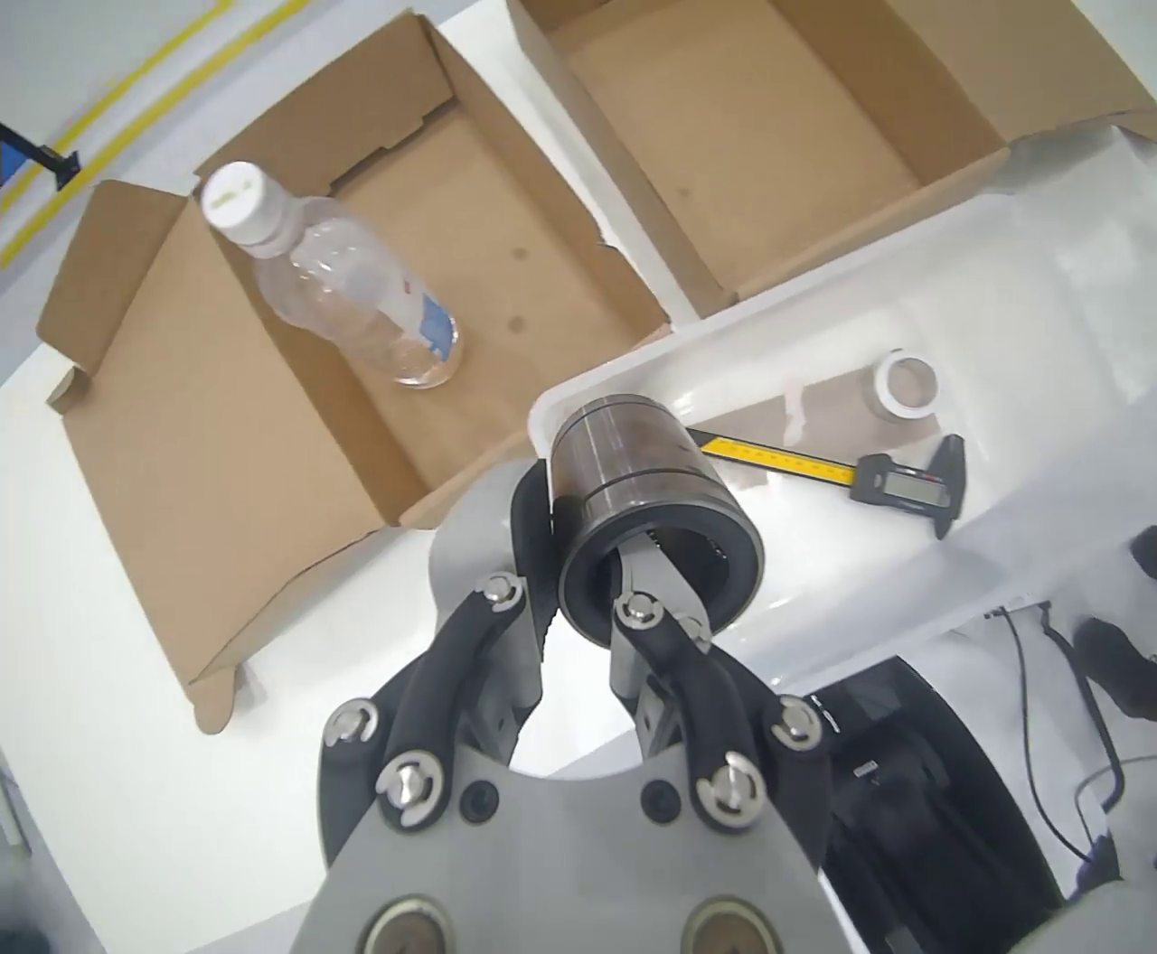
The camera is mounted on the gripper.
The real width of the white screw cap near (237, 205) is roughly 0.032 m.
Seen from the camera, the flat brown sheet near (813, 406) lies at a depth of 0.309 m.
Checking the white screw cap near (237, 205) against the yellow-and-black digital caliper near (895, 485), the farther from the camera turns out to be the yellow-and-black digital caliper.
